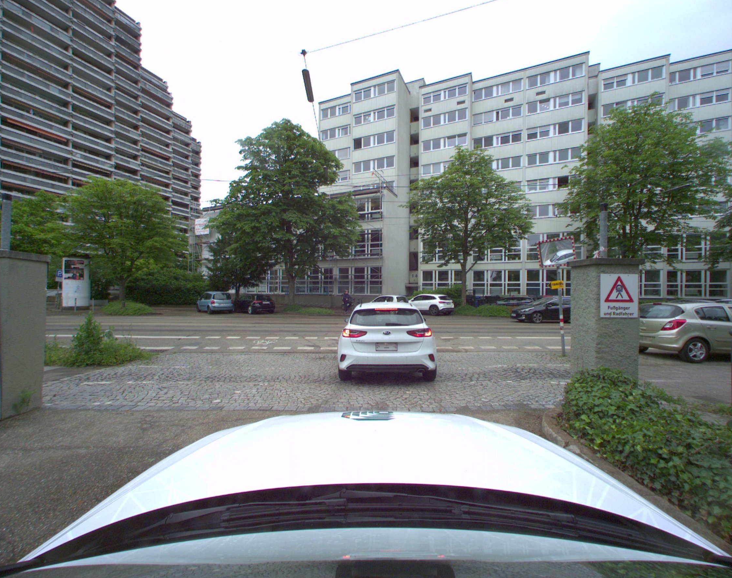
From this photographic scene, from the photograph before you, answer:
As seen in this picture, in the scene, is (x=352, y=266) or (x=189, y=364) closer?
(x=189, y=364)

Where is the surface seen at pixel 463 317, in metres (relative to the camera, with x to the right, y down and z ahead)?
(6.51, 1.91, 21.32)

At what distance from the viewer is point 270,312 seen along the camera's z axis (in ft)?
75.8

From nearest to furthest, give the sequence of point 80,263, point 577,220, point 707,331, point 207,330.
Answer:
1. point 707,331
2. point 207,330
3. point 80,263
4. point 577,220

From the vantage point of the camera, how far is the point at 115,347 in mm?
7314

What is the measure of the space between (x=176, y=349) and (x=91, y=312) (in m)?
2.69

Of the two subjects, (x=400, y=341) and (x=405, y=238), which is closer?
(x=400, y=341)

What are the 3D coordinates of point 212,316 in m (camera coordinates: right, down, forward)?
(-10.19, 1.81, 20.82)

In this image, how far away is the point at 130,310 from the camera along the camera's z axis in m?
21.3

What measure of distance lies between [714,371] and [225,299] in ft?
76.0

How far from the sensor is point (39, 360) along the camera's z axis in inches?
157

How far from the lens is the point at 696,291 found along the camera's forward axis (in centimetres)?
3273

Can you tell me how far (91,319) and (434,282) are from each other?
32507 mm

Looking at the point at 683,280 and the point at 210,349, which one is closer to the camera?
the point at 210,349

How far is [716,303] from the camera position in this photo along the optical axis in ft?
26.4

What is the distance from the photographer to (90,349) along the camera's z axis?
22.8 feet

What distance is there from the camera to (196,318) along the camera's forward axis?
19009 millimetres

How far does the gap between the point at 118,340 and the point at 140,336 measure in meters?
4.88

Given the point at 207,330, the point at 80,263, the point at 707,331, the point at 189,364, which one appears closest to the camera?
the point at 189,364

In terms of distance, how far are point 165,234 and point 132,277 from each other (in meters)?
4.30

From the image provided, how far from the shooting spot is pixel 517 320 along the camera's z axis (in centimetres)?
1925

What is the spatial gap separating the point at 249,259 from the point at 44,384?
21092 millimetres

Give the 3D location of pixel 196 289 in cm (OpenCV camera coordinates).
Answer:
(-1533, 6, 2841)
